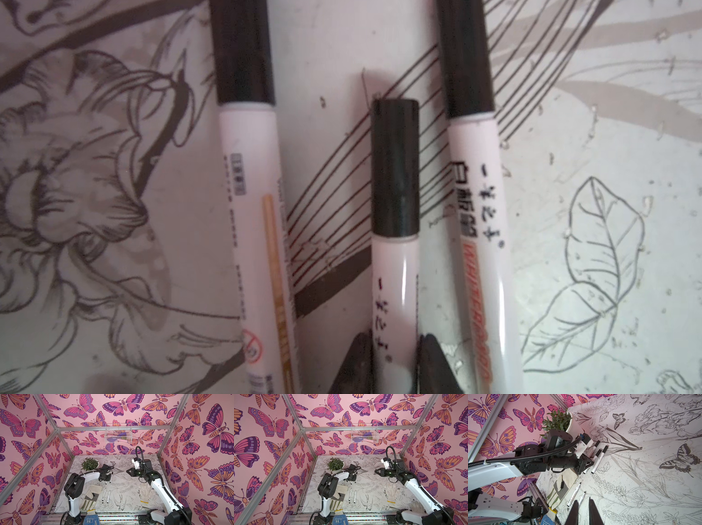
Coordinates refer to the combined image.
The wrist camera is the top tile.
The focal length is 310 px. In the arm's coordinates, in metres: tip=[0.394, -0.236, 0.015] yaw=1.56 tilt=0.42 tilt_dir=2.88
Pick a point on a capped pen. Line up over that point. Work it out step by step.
Capped pen: pixel (394, 280)
Going straight down, the gripper lands at: (393, 354)
Offset right in the picture ~ -0.001 m
Offset up in the picture ~ 0.026 m
Picture right, in the arm's axes = (cos(yaw), sin(yaw)) = (cos(1.56), sin(1.56)) = (0.011, 1.000)
Picture up, in the arm's axes = (-sin(yaw), cos(yaw)) = (-1.000, 0.011)
Move = offset right * picture right + offset up * picture up = -0.001 * (0.011, 1.000) + 0.026 * (-1.000, 0.011) = (-0.026, -0.001) m
New position = tip + move = (0.394, -0.236) + (-0.026, -0.001) = (0.368, -0.237) m
Distance to move = sqrt((-0.026)**2 + (-0.001)**2) = 0.026 m
Lined up before moving (within 0.02 m)? 0.026 >= 0.02, so no
